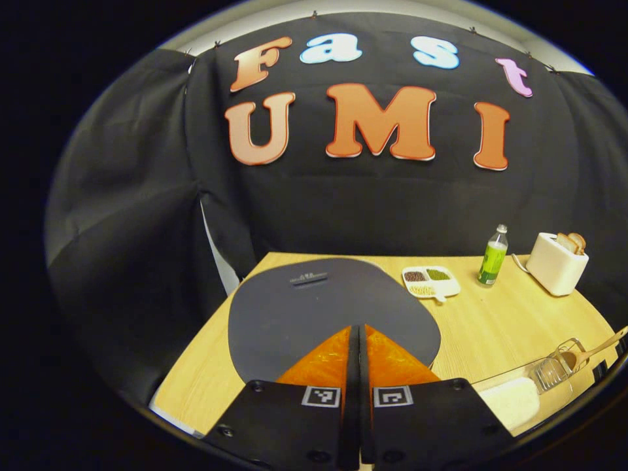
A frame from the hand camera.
- estimated depth of the surface at [364, 131]: 596 mm
- the rice cooker near [328, 314] depth value: 205 mm
- camera depth of the surface at [441, 373]: 240 mm
